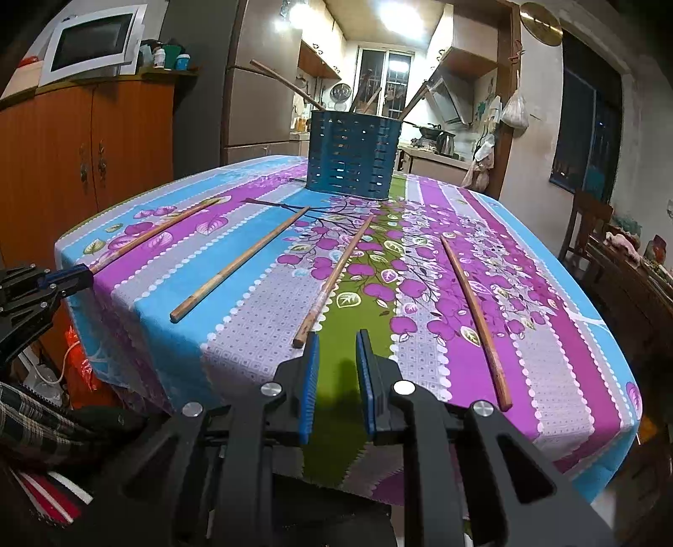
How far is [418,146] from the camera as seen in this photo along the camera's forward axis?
203.5cm

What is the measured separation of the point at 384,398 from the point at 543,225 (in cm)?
193.2

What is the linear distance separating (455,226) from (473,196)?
0.39 metres

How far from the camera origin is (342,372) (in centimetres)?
13.0

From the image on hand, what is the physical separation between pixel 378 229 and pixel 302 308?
0.564 ft

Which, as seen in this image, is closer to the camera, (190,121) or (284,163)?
(284,163)

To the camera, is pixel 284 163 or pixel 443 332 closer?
pixel 443 332

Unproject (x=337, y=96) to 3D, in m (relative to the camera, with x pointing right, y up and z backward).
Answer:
(-0.007, 2.537, -2.946)

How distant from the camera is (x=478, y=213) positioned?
0.46m

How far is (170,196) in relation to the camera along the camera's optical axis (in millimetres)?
369

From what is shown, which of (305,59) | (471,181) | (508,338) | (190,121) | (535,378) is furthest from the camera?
(305,59)

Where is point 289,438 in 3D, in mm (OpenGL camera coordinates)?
(-14, -45, -62)

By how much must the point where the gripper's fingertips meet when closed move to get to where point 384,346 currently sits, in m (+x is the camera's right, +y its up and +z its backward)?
(0.026, -0.004, -0.019)

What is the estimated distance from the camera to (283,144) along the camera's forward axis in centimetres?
127.7

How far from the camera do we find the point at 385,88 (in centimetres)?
289.6

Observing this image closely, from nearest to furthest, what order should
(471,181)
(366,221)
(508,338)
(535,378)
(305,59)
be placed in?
1. (535,378)
2. (508,338)
3. (366,221)
4. (471,181)
5. (305,59)

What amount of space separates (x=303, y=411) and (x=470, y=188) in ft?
5.88

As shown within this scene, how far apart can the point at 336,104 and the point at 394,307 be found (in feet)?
12.31

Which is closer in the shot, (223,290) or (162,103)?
(223,290)

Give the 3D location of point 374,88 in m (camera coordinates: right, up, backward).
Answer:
(0.510, 2.686, -2.907)

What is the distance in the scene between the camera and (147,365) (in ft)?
0.53

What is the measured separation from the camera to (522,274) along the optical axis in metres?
0.26

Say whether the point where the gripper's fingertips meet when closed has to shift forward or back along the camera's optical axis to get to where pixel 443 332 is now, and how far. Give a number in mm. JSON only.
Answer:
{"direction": "forward", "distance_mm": 33}

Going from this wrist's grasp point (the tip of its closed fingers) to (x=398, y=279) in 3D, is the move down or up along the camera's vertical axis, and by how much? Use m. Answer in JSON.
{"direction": "up", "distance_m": 0.036}

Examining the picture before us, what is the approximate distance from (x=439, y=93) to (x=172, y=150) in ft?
8.39

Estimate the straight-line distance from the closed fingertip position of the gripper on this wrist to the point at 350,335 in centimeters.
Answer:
2.5

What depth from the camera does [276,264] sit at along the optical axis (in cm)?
21.3
